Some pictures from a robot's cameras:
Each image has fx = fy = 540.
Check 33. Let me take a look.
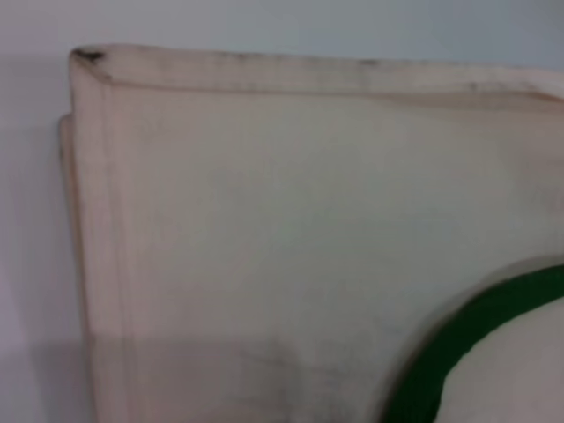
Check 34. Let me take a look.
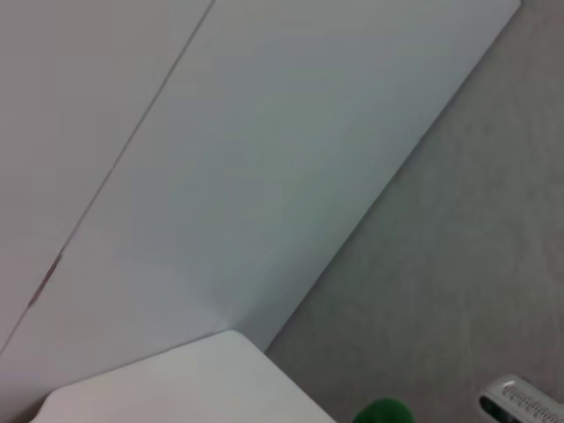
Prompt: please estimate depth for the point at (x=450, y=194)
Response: Close to 100.2 centimetres.

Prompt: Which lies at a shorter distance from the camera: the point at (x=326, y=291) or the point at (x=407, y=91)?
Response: That would be the point at (x=407, y=91).

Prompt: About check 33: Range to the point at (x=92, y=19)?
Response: Estimated at 27.5 centimetres.

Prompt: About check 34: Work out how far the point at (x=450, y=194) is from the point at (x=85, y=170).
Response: I get 79.7 centimetres.

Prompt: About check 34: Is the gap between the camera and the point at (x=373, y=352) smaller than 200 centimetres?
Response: Yes

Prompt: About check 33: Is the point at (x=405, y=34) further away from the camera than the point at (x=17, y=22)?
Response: Yes

